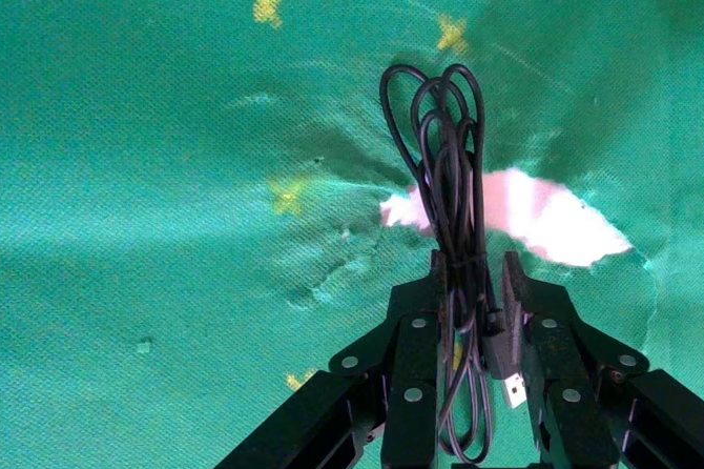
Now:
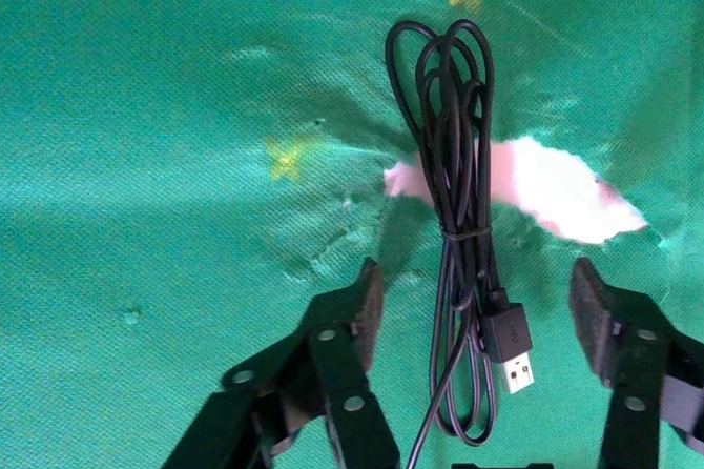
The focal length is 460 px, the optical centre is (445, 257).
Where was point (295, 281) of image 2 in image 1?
[298, 309]
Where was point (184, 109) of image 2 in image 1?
[193, 152]
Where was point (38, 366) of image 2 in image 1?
[56, 395]
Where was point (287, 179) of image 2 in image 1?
[289, 213]
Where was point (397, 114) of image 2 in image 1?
[392, 150]
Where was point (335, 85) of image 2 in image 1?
[333, 125]
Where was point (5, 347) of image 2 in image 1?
[26, 377]
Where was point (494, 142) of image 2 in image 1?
[484, 174]
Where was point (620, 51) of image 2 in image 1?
[599, 85]
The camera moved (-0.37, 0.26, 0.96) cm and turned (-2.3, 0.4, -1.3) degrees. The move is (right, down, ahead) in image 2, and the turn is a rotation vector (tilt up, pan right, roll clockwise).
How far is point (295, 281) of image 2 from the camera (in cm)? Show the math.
Match in image 1: (298, 309)
Lens distortion: small
With the camera's turn undone = (298, 309) rotated by (2.3, -0.4, 1.3) degrees = (294, 287)
Disparity in y = 287 − 281 = 6 px, too small to triangulate
Depth ≈ 16.3 cm
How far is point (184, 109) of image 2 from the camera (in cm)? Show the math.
Match in image 1: (193, 152)
Lens distortion: small
With the camera's turn undone = (193, 152) rotated by (2.3, -0.4, 1.3) degrees = (189, 126)
Disparity in y = 126 − 109 = 17 px
Pixels from centre = 126 − 257 = -131 px
Depth = (focal length × move down − pixels from centre × move ahead) / disparity = (460 × 0.26 − (-131) × 0.96) / 17 = (119.6 − (-125.76)) / 17 = 245.36 / 17 = 14.4 cm
